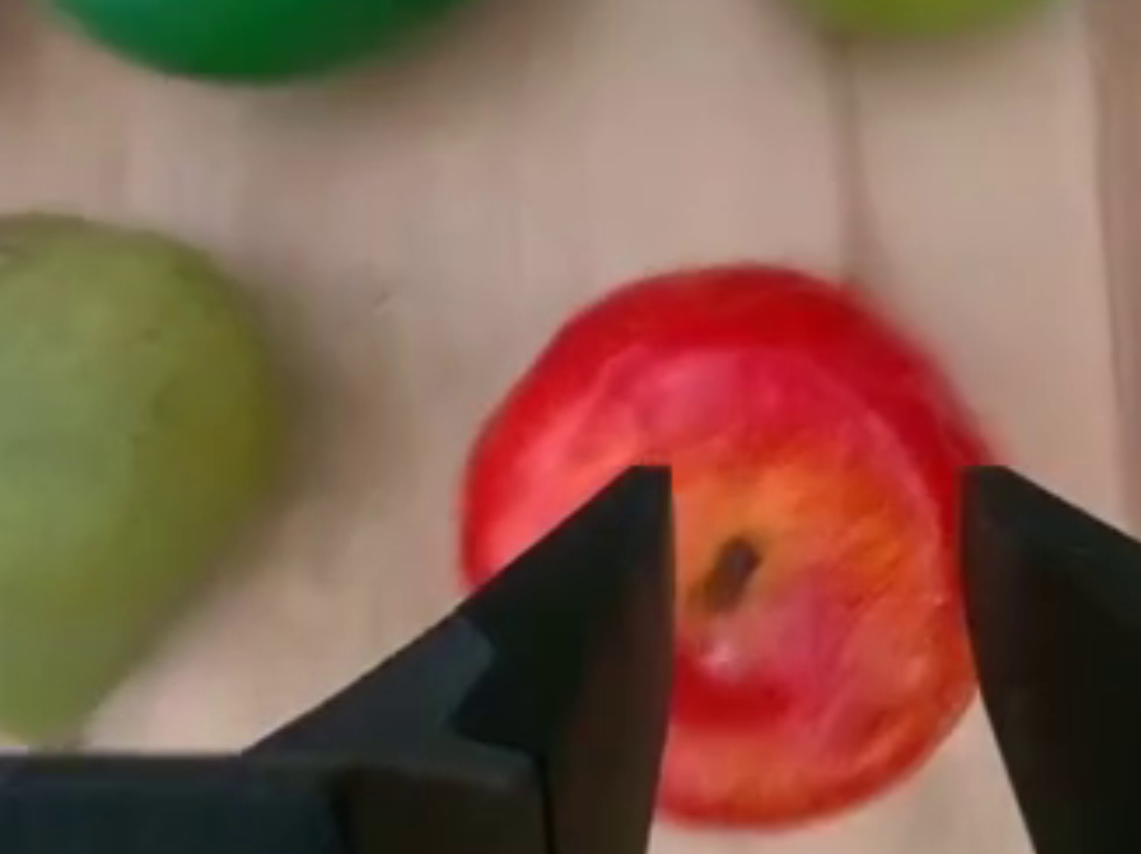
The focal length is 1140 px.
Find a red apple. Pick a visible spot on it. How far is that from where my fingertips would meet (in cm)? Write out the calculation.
Where the fingertips would meet: pixel (813, 520), depth ≈ 11.0 cm
Red apple: pixel (729, 530), depth ≈ 14.1 cm
Ahead = object depth - fingertip depth = 14.1 - 11.0 = 3.1 cm
Right of the fingertips ≈ -0.7 cm
Down from the fingertips ≈ 0.7 cm
Distance = √(ahead² + right² + down²) = √(3.1² + (-0.7)² + 0.7²) = 3.3 cm
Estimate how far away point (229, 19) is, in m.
0.17
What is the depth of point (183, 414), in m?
0.17
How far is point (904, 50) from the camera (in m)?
0.21
